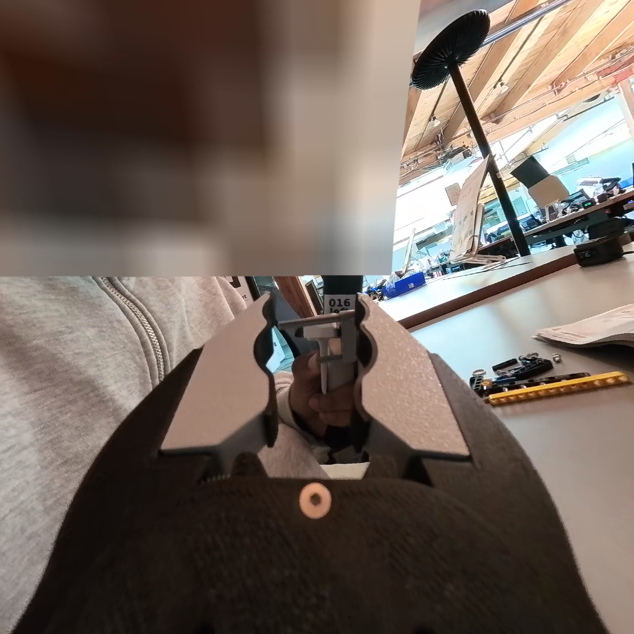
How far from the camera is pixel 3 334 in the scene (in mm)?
119

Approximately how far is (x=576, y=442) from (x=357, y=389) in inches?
8.39

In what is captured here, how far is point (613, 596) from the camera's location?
110 millimetres

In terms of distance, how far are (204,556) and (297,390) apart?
218 millimetres

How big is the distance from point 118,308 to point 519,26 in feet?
16.22

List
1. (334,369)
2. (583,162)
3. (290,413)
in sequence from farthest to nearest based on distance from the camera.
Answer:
(583,162)
(290,413)
(334,369)

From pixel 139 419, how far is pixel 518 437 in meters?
0.26

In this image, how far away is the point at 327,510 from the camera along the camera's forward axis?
0.163 ft

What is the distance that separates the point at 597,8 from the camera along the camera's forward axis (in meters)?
3.54

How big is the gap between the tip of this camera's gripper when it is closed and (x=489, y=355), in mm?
352

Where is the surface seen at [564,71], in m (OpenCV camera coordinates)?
(4.641, -4.610, 4.988)

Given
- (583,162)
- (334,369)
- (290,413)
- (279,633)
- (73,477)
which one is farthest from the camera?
(583,162)

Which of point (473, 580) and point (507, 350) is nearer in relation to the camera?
point (473, 580)

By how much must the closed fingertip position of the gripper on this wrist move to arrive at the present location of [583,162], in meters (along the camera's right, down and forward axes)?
(4.999, -2.882, 4.828)

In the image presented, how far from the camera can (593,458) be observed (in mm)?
171

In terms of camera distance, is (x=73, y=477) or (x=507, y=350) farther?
(x=507, y=350)

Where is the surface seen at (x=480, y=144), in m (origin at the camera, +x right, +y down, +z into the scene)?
(0.939, -0.992, 1.529)

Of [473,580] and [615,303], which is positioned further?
[615,303]

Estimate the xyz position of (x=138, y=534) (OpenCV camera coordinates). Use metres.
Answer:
(-0.031, 0.037, 0.045)

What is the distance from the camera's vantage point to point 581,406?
0.719 feet

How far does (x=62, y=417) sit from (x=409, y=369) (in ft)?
0.51

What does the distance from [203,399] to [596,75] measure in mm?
8343

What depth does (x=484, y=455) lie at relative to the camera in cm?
6.2

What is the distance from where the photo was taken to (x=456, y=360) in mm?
420

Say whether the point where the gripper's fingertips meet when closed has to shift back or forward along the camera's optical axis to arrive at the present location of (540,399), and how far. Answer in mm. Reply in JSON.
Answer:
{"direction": "forward", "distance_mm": 95}

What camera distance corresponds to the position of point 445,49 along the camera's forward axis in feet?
4.67

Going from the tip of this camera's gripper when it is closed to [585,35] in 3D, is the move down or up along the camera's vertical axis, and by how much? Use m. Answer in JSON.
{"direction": "up", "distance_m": 4.326}
